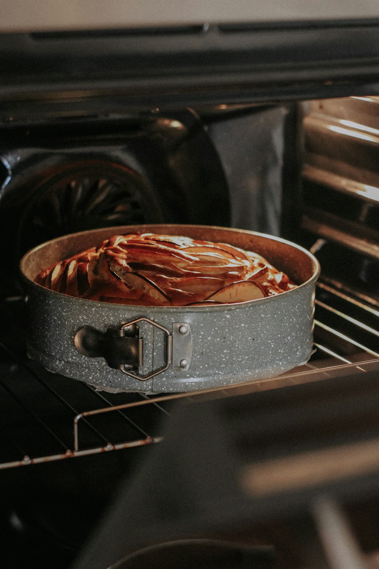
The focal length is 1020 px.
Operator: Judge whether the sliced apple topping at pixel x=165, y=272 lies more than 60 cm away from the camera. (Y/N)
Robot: Y
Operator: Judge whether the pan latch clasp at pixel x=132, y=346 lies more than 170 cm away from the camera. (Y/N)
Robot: N
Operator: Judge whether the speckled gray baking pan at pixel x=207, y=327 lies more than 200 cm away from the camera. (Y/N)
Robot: N
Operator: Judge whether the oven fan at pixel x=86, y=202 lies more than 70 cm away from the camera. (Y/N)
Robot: Y
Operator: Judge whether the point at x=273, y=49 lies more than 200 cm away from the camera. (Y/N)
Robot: N
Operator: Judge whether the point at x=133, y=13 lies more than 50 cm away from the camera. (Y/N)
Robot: Y
